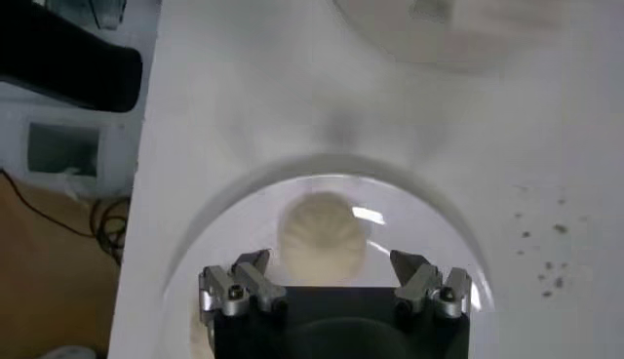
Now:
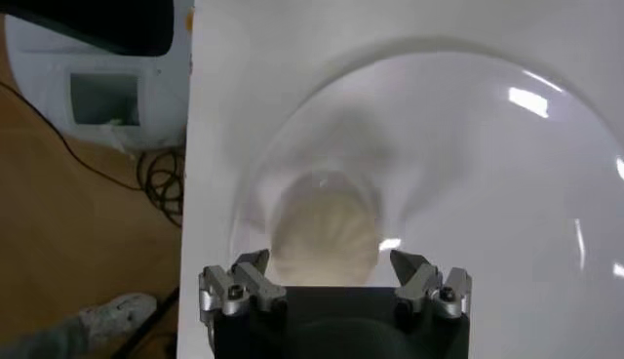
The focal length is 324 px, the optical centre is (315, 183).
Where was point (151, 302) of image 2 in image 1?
[90, 356]
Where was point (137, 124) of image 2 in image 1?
[95, 175]
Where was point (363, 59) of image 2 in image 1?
[282, 169]
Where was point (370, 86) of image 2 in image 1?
[283, 195]
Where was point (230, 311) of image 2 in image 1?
on the gripper
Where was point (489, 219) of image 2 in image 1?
hidden
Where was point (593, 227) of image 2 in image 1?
hidden
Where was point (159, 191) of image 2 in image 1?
[112, 238]
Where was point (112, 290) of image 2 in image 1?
[46, 343]
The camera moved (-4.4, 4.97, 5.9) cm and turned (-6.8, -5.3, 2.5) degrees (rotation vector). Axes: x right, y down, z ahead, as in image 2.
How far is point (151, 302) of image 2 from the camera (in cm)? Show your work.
In image 1: (90, 356)
Lens distortion: small
With the camera's turn undone = (90, 356) rotated by (6.8, 5.3, -2.5) degrees = (148, 309)
Shift in y = 309 - 302 = 7 px, too small to triangulate
Depth by eye ≈ 103.0 cm
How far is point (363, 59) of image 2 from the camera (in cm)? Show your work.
In image 1: (282, 169)
Lens distortion: small
With the camera's turn undone = (282, 169) rotated by (6.8, 5.3, -2.5) degrees = (310, 131)
Shift in y = 131 - 59 = 72 px
Pixels from centre = 131 - 183 = -52 px
Depth = (focal length × move down - pixels from centre × move ahead) / shift = (324 × 4.97 - (-52) × 5.9) / 72 = (1610.28 - (-306.8)) / 72 = 1917.08 / 72 = 26.6 cm
